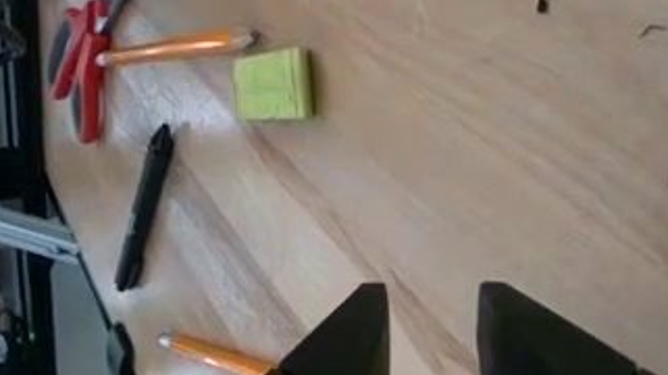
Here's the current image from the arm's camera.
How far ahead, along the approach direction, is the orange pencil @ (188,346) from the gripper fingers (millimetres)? 166 millimetres
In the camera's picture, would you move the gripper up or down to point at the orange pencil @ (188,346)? down
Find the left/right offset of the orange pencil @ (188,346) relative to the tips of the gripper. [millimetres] 91 millimetres left
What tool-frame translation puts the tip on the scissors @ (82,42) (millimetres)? 169 millimetres left; 4 millimetres up; 285 millimetres forward
